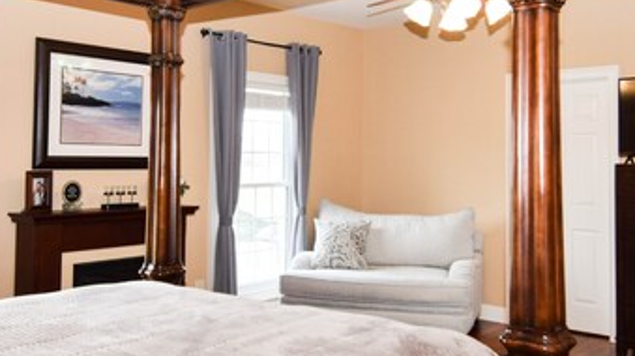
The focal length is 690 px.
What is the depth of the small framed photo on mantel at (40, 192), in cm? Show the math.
Endpoints: (38, 169), (38, 211)
True size ≈ 26.3 cm
Apparent size = 211 - 169 = 42 px
Distance = focal length * true size / apparent size = 690 * 26.3 / 42 = 432.1 cm
